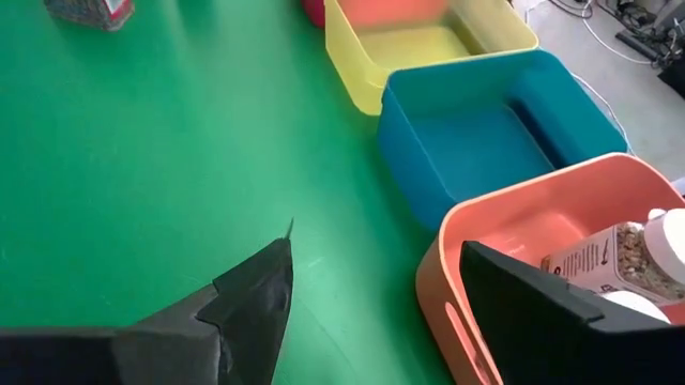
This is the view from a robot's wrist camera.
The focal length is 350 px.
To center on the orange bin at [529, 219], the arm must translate right.
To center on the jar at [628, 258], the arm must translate right.
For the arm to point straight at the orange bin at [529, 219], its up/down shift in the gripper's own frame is 7.2 cm down.
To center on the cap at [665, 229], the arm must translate right.
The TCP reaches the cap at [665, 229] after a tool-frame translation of 16.8 cm right, 3.1 cm down and 7.9 cm forward.
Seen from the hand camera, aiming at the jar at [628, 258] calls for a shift down.
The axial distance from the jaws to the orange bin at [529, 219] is 18.2 cm.
